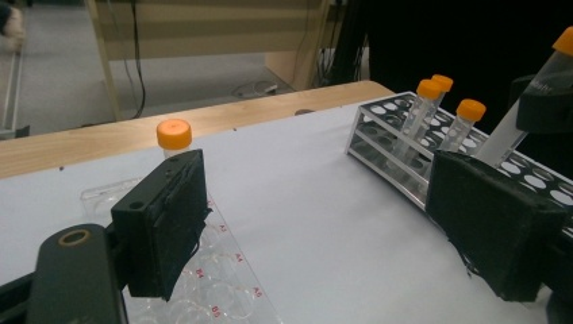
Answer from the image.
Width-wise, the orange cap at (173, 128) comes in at 20 millimeters.
